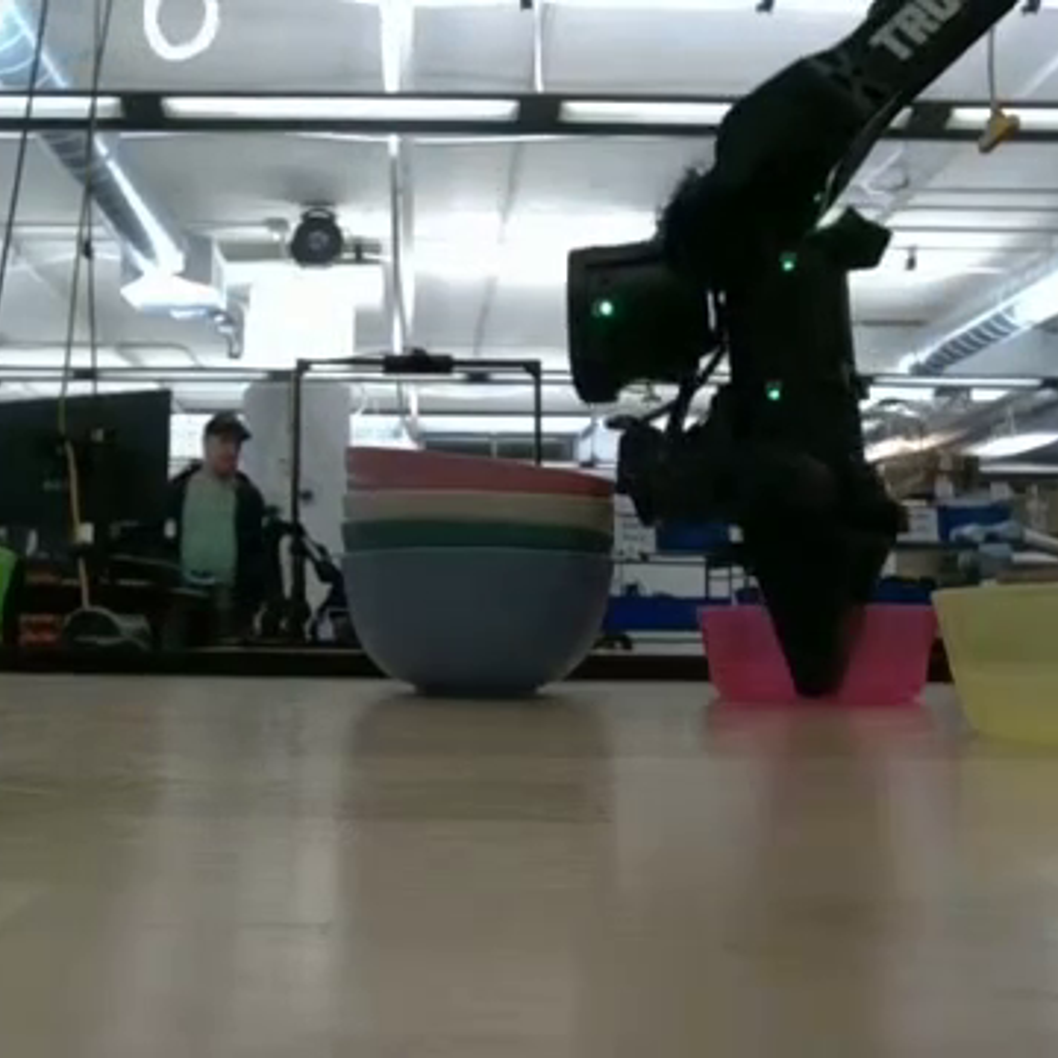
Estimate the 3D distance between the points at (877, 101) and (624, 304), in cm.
14.2
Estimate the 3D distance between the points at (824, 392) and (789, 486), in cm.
8.9
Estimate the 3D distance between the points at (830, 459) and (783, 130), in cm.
14.8
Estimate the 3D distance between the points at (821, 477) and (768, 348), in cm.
9.2
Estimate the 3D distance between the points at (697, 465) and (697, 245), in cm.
13.4
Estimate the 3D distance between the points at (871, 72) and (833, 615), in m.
0.252
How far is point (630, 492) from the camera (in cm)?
45.6
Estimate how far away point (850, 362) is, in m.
0.437
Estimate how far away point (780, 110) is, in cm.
43.3
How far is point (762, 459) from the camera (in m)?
0.369
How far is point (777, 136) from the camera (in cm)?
42.8
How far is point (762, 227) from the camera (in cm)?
46.8
